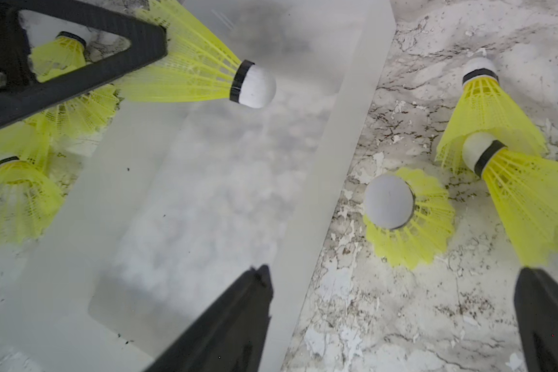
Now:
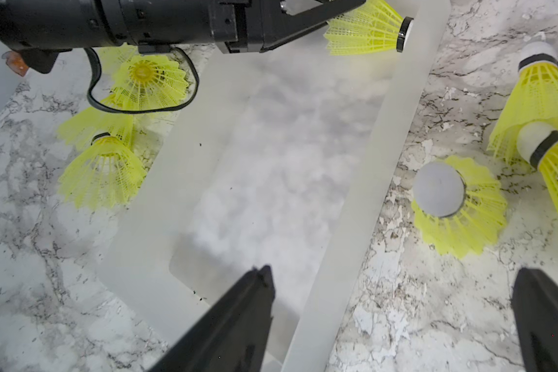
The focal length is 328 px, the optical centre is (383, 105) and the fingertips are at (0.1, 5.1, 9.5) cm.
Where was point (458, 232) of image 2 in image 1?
[409, 243]
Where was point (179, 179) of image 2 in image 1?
[105, 204]
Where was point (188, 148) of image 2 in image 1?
[115, 170]
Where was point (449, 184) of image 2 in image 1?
[399, 195]
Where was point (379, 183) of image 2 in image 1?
[327, 198]
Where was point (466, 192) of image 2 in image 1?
[415, 202]
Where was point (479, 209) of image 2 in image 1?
[428, 218]
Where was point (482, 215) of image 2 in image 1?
[431, 224]
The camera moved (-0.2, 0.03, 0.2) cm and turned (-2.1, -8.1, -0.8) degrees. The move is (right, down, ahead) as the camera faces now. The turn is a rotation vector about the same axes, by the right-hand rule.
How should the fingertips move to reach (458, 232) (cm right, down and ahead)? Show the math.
Match in image 1: (409, 243)
Lens distortion: small
Corrected for the turn = (409, 243) rotated by (2.1, 8.1, 0.8) degrees = (454, 232)
Disparity in x = 454 - 458 = -4 px, too small to triangulate
Depth by eye ≈ 19.2 cm
Right of the camera ≈ 4.4 cm
Down from the camera ≈ 7.0 cm
From the fingertips = (right, down, depth) - fingertips = (4.4, 7.0, 19.2) - (0.1, 5.1, 9.5) = (4.3, 1.9, 9.7) cm
Would closing now pinch that exact spot? no
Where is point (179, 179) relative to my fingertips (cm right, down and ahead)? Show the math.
Match in image 1: (105, 204)
Lens distortion: small
Corrected for the turn = (105, 204) rotated by (2.1, 8.1, 0.8) degrees = (178, 179)
Disparity in x = 178 - 179 = -1 px, too small to triangulate
Depth by eye ≈ 27.5 cm
Right of the camera ≈ -17.2 cm
Down from the camera ≈ 5.8 cm
From the fingertips = (right, down, depth) - fingertips = (-17.2, 5.8, 27.5) - (0.1, 5.1, 9.5) = (-17.3, 0.7, 18.0) cm
Would closing now pinch that exact spot? no
